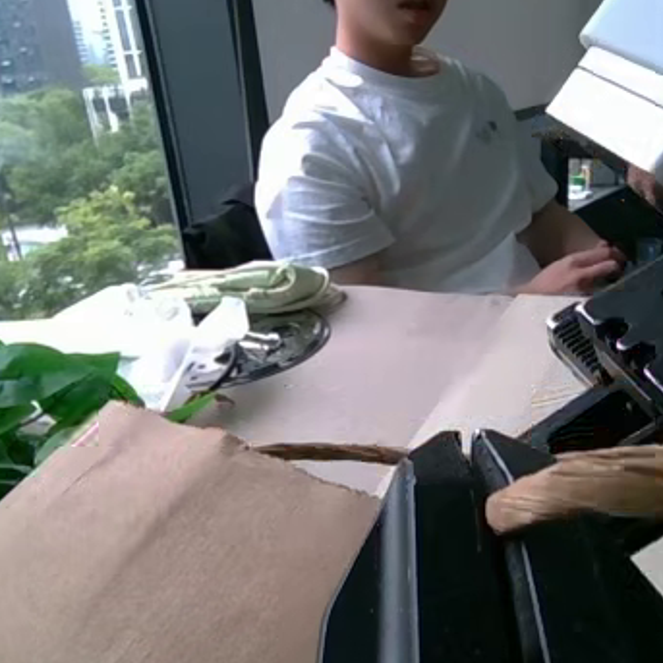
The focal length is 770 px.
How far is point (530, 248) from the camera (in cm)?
98.5
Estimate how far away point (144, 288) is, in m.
0.710
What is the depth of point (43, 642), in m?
0.130
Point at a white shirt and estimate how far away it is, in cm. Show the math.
Pixel: (410, 169)
Opposite edges: (265, 138), (550, 200)
Span in pixels = √((550 − 265)² + (200 − 138)²) = 292 px
Actual span ≈ 36.7 cm
Depth = focal length × actual span ÷ span in pixels = 770 × 36.7 ÷ 292 = 96.8 cm
